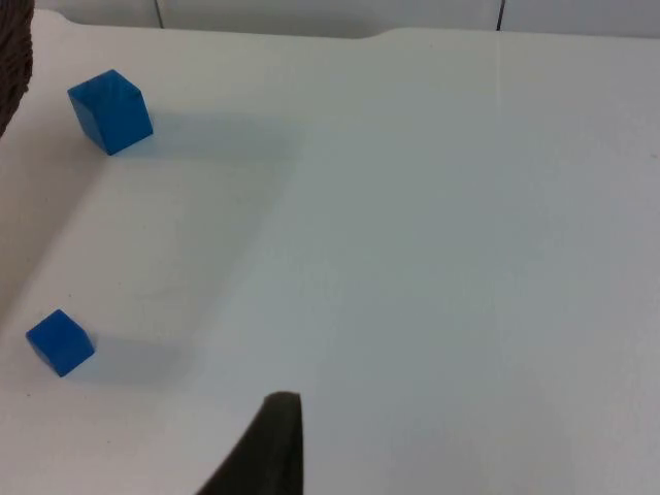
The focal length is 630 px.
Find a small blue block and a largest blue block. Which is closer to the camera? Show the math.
Small blue block: at (61, 343), depth ≈ 43.0 cm
Largest blue block: at (109, 109), depth ≈ 57.0 cm
Comparison: 43.0 < 57.0
Closer to the camera: small blue block
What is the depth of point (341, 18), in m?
0.748
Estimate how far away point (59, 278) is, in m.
0.500
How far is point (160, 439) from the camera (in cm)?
41.2
